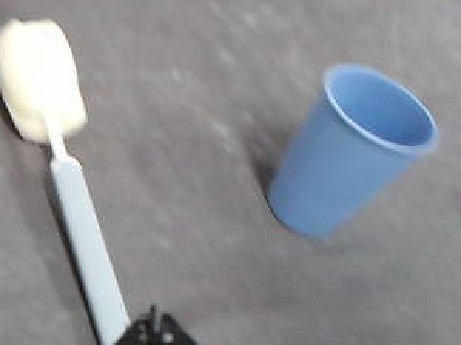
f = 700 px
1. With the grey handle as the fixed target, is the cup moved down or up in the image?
Down
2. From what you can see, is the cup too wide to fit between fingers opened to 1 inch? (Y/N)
Y
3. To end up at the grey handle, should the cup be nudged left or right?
Left
